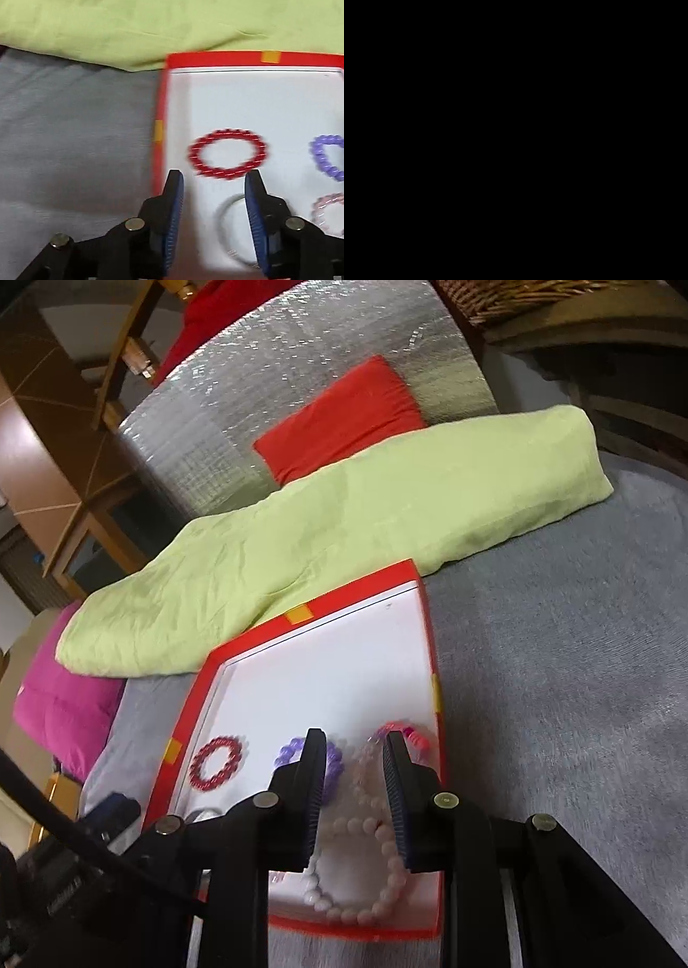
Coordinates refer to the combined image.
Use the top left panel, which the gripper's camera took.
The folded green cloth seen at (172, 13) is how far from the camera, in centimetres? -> 31.0 centimetres
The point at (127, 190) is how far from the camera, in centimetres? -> 21.4 centimetres
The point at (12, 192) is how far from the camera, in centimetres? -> 21.2 centimetres
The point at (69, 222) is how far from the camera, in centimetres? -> 19.3 centimetres
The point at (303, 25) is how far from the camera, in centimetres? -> 31.8 centimetres
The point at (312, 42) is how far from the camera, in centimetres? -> 30.8 centimetres
